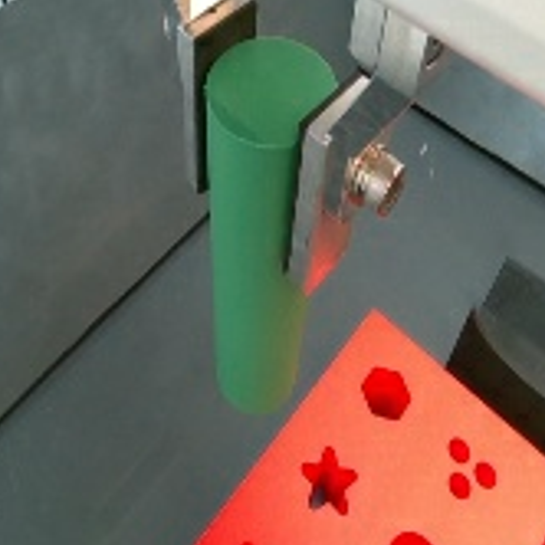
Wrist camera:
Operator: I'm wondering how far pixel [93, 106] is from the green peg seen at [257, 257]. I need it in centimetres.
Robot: roughly 36.4cm
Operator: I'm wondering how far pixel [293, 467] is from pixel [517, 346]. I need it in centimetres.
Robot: roughly 23.8cm
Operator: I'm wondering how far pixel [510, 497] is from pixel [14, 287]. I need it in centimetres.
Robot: roughly 38.8cm
